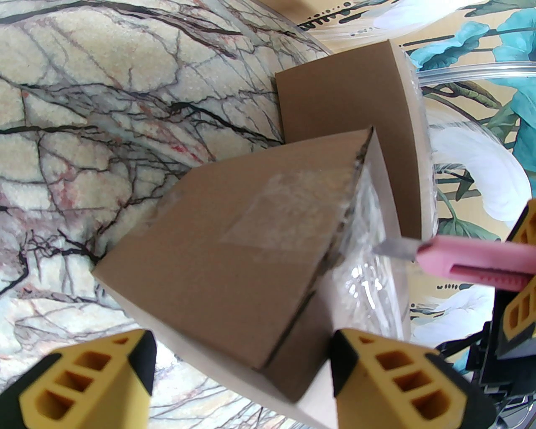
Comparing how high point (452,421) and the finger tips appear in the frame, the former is lower.
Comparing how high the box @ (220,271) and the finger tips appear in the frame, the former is higher.
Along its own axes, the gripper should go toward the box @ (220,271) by 0.1 inches left and 0.4 inches up.
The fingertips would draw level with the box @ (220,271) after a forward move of 1.0 inches.
